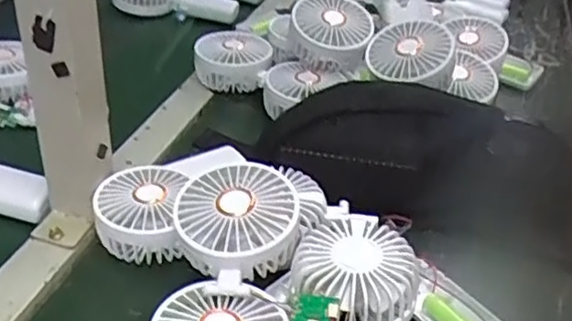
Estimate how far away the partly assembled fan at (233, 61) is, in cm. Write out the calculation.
Edges: (193, 61), (272, 61)
True size ≈ 9.1 cm
Size in the image = 272 - 193 = 79 px
Focal length ≈ 640 px
Depth = focal length · true size / size in the image = 640 · 9.1 / 79 = 73.7 cm
